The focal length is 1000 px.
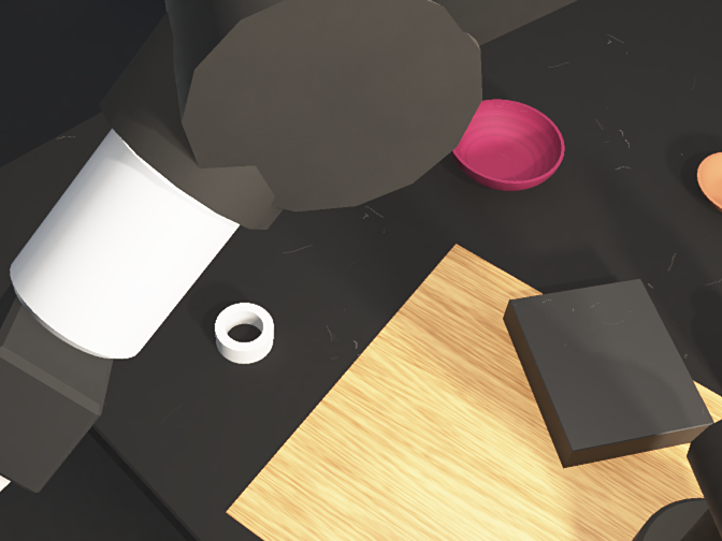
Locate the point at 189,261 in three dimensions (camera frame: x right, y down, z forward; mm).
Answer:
(-60, -3, 347)

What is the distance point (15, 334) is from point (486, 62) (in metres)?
0.83

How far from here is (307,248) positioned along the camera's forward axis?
90.4 centimetres

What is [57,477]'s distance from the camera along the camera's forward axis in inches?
63.77

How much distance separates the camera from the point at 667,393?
31.71 inches

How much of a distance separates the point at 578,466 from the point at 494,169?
0.32 m

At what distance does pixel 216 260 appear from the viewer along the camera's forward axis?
887 millimetres

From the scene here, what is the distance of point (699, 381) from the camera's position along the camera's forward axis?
85.2 centimetres

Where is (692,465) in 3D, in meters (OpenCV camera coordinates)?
(0.212, 0.125, 0.643)

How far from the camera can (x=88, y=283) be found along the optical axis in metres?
0.34

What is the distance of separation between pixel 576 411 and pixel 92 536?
102.4 centimetres

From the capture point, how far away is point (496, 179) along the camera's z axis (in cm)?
92.8

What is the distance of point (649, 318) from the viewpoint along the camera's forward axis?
850 millimetres

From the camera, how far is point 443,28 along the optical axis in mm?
295

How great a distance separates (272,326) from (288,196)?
49.3 centimetres

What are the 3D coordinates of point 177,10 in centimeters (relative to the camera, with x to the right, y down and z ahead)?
(-5.8, -8.2, 31.5)

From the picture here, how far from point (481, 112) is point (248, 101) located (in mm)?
719

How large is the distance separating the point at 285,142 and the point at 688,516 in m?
0.54
